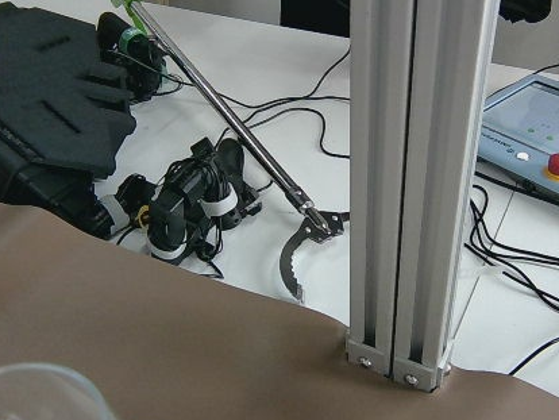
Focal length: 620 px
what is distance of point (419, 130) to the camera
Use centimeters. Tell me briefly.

The estimated depth of point (419, 130) from the camera is 29.7 cm.

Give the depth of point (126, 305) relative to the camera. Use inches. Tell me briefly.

Point (126, 305) appears at a camera distance of 19.5 in.

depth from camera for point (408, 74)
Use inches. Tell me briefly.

Along the camera's viewing axis, point (408, 74) is 11.2 in out.

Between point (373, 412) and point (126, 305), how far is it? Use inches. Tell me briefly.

The estimated distance from point (373, 412) to point (126, 305) is 8.2 in.

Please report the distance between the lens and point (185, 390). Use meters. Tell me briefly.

The depth of point (185, 390) is 0.429 m.

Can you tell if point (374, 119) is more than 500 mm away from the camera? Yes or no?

no

